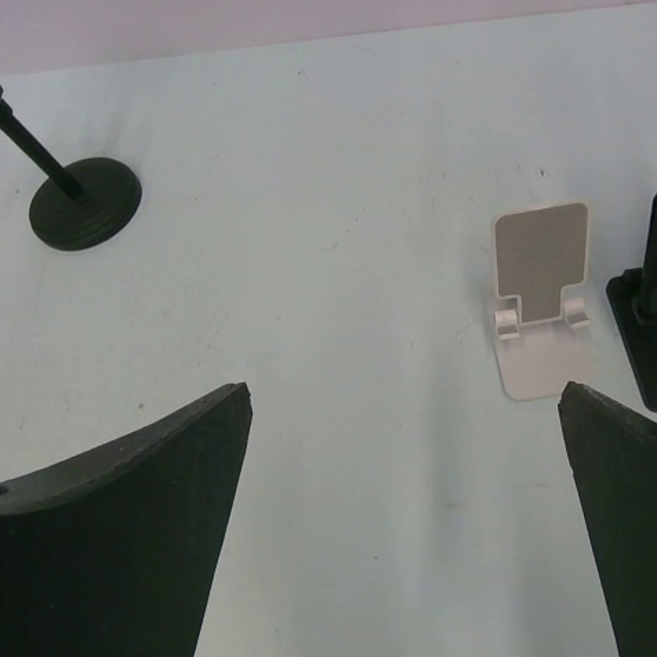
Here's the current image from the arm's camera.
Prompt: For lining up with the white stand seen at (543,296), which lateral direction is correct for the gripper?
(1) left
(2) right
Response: 2

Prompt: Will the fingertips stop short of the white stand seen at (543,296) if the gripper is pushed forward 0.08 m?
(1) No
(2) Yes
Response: 2

